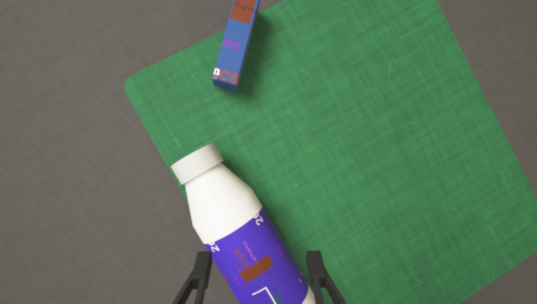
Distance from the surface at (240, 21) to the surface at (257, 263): 15 cm
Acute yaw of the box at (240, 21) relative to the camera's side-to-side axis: 75 deg
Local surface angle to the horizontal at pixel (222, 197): 23 deg
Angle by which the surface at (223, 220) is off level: 4 deg
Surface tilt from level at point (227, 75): 0 deg
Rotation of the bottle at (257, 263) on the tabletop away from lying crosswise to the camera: 60 deg
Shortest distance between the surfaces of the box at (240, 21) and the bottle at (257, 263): 4 cm
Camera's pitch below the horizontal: 83 deg
